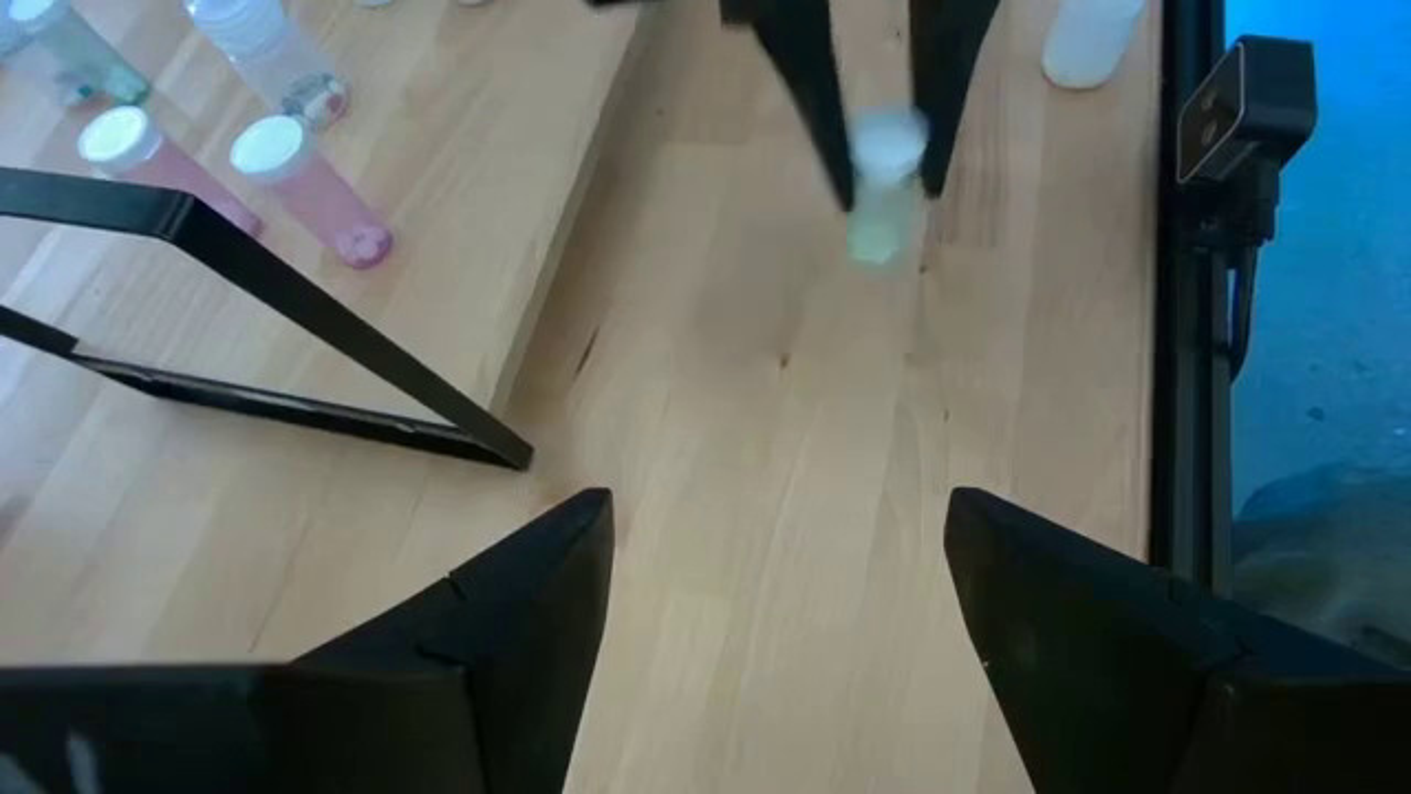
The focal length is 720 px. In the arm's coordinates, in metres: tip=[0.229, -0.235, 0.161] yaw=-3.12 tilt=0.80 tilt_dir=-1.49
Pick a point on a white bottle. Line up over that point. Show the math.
White bottle: pixel (889, 131)
Going straight down, the gripper lands at: (771, 657)
Error right in the image ≈ 0.041 m
Error up in the image ≈ 0.144 m
Image right, in the arm's axes = (cos(yaw), sin(yaw)) = (cos(-3.12), sin(-3.12)) = (-1.000, -0.022)
Image up, in the arm's axes = (-sin(yaw), cos(yaw)) = (0.022, -1.000)
Move = error right · image right + error up · image up = 0.041 · (-1.000, -0.022) + 0.144 · (0.022, -1.000) = (-0.038, -0.145) m
Target = tip + move = (0.229, -0.235) + (-0.038, -0.145) = (0.191, -0.380) m
Length of the move = √((-0.038)² + (-0.145)²) = 0.150 m
Lined up before moving (within 0.02 m)? 0.150 ≥ 0.02, so no
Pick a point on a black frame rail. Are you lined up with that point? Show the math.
Black frame rail: pixel (159, 212)
Going straight down, the gripper lands at: (771, 657)
Error right in the image ≈ -0.122 m
Error up in the image ≈ 0.066 m
Image right, in the arm's axes = (cos(yaw), sin(yaw)) = (cos(-3.12), sin(-3.12)) = (-1.000, -0.022)
Image up, in the arm's axes = (-sin(yaw), cos(yaw)) = (0.022, -1.000)
Move = error right · image right + error up · image up = -0.122 · (-1.000, -0.022) + 0.066 · (0.022, -1.000) = (0.123, -0.063) m
Target = tip + move = (0.229, -0.235) + (0.123, -0.063) = (0.352, -0.298) m
Length of the move = √(0.123² + (-0.063)²) = 0.138 m
Lined up (within 0.02 m)? 0.138 ≥ 0.02, so no
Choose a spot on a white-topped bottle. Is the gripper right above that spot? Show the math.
White-topped bottle: pixel (287, 69)
Going straight down, the gripper lands at: (771, 657)
Error right in the image ≈ -0.209 m
Error up in the image ≈ 0.243 m
Image right, in the arm's axes = (cos(yaw), sin(yaw)) = (cos(-3.12), sin(-3.12)) = (-1.000, -0.022)
Image up, in the arm's axes = (-sin(yaw), cos(yaw)) = (0.022, -1.000)
Move = error right · image right + error up · image up = -0.209 · (-1.000, -0.022) + 0.243 · (0.022, -1.000) = (0.214, -0.238) m
Target = tip + move = (0.229, -0.235) + (0.214, -0.238) = (0.443, -0.473) m
Length of the move = √(0.214² + (-0.238)²) = 0.320 m
Lined up (within 0.02 m)? 0.320 ≥ 0.02, so no
